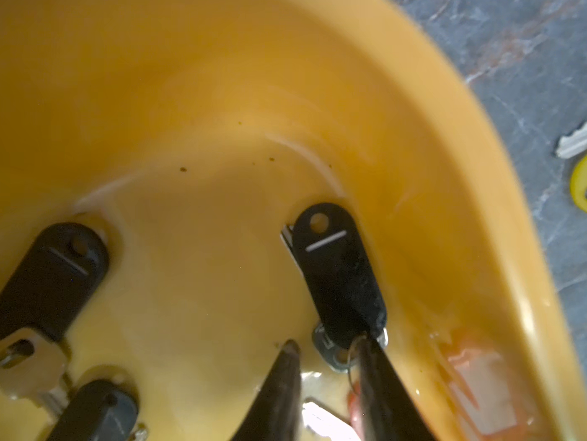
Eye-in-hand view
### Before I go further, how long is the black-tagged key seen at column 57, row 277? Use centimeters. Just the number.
3.8

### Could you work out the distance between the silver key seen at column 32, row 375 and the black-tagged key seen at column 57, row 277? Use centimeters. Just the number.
3.4

